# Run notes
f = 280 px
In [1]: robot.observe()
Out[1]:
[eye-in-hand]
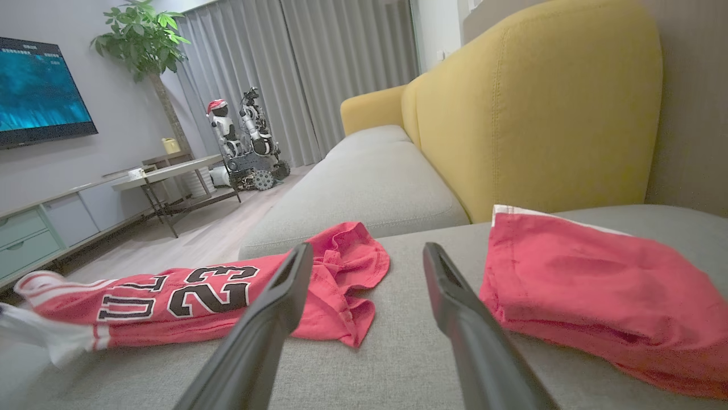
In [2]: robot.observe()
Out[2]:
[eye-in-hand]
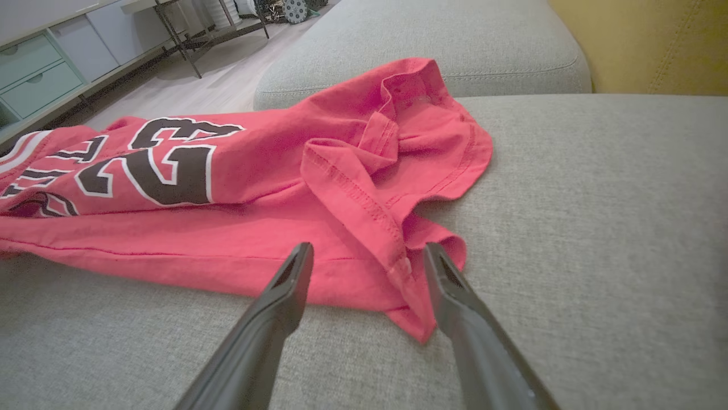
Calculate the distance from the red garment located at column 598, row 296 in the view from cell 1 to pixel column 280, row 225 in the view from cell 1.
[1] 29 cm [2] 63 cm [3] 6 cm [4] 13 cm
[2] 63 cm
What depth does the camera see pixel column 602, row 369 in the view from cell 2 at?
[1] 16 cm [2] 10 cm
[2] 10 cm
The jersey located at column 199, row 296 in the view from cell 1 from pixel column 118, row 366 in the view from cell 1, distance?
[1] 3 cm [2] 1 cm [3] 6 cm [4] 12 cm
[4] 12 cm
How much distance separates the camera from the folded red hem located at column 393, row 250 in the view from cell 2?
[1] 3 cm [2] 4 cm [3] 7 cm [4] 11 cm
[4] 11 cm
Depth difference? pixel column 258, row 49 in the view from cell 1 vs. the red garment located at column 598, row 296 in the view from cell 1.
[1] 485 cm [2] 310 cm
[2] 310 cm
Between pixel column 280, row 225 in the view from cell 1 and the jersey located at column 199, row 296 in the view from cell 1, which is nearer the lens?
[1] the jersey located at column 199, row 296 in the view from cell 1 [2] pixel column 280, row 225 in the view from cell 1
[1] the jersey located at column 199, row 296 in the view from cell 1
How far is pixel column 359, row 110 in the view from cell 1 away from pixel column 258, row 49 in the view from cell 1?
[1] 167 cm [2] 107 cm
[1] 167 cm
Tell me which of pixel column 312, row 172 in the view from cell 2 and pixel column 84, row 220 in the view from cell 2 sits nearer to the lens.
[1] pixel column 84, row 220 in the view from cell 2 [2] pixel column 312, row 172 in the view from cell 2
[2] pixel column 312, row 172 in the view from cell 2
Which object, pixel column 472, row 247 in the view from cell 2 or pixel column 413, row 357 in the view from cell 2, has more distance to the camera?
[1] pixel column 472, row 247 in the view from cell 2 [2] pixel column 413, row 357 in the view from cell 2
[1] pixel column 472, row 247 in the view from cell 2
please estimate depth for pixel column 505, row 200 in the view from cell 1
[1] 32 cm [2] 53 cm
[2] 53 cm
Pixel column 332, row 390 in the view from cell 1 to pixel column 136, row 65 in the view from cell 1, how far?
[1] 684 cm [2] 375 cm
[2] 375 cm
